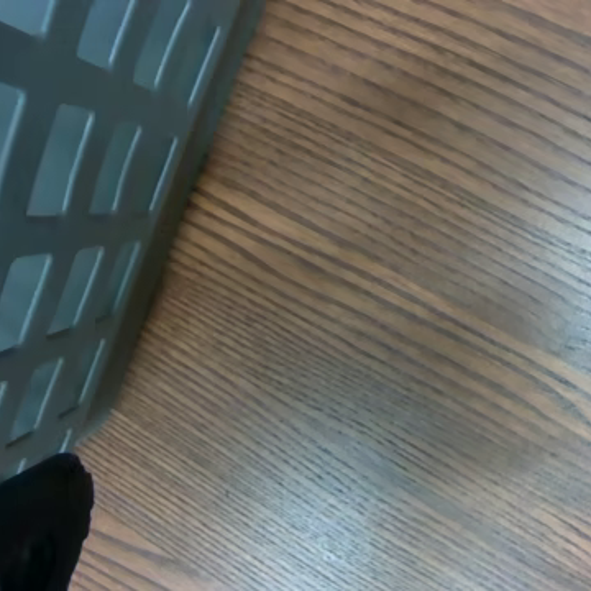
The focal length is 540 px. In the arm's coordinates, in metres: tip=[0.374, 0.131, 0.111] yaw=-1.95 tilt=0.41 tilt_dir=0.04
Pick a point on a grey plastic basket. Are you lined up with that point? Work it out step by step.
Grey plastic basket: at (33, 105)
Where the gripper would land: (423, 359)
Offset right in the image ≈ -0.071 m
Offset up in the image ≈ 0.071 m
Image right, in the arm's axes = (cos(yaw), sin(yaw)) = (cos(-1.95), sin(-1.95)) = (-0.370, -0.929)
Image up, in the arm's axes = (-sin(yaw), cos(yaw)) = (0.929, -0.370)
Move = offset right × image right + offset up × image up = -0.071 × (-0.370, -0.929) + 0.071 × (0.929, -0.370) = (0.092, 0.040) m
New position = tip + move = (0.374, 0.131) + (0.092, 0.040) = (0.466, 0.171) m
Length of the move = √(0.092² + 0.040²) = 0.100 m
Lined up (within 0.02 m)? 0.100 ≥ 0.02, so no
